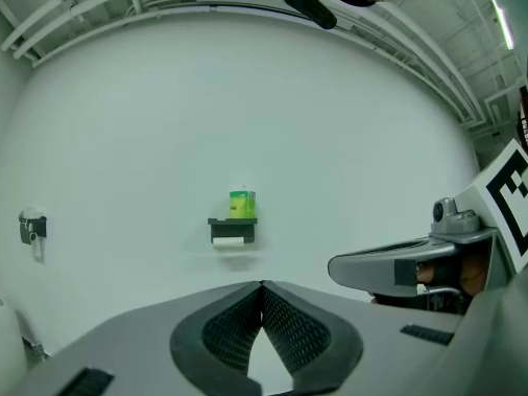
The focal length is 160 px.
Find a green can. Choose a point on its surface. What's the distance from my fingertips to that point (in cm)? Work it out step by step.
Where the fingertips would meet: pixel (273, 273), depth ~ 11.0 cm
Green can: pixel (241, 204), depth ~ 53.0 cm
Ahead = object depth - fingertip depth = 53.0 - 11.0 = 42.0 cm
Right of the fingertips ~ -8.0 cm
Down from the fingertips ~ -4.1 cm
Distance = sqrt(ahead**2 + right**2 + down**2) = sqrt(42.0**2 + (-8.0)**2 + (-4.1)**2) = 43.0 cm
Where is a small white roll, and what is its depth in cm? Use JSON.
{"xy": [228, 241], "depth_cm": 50.5}
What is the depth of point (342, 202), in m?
0.702
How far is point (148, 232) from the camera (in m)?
0.534
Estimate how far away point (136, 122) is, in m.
0.559
